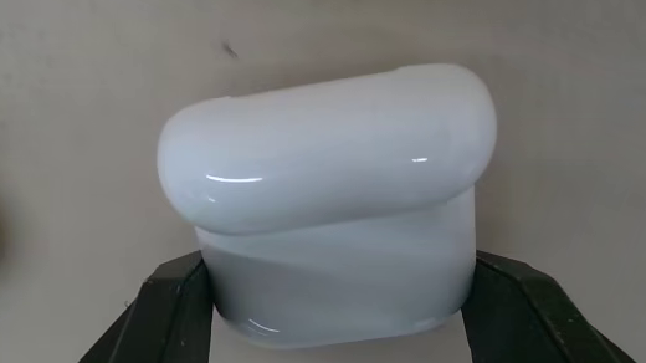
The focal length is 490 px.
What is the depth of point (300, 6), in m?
0.087
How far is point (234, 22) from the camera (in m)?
0.088
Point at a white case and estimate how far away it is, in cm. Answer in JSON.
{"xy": [332, 206], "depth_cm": 7.4}
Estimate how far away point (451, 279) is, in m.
0.086
